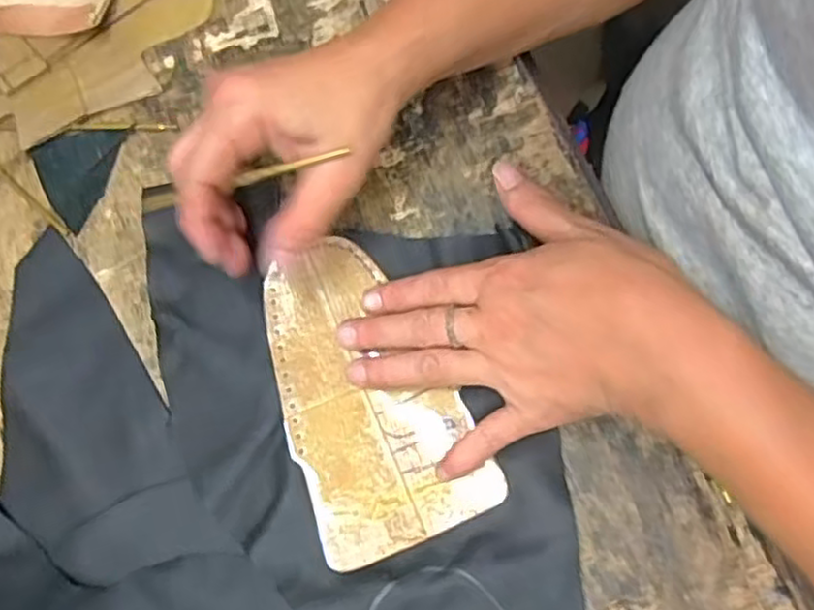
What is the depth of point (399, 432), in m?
0.335
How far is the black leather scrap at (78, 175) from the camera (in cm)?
38.4
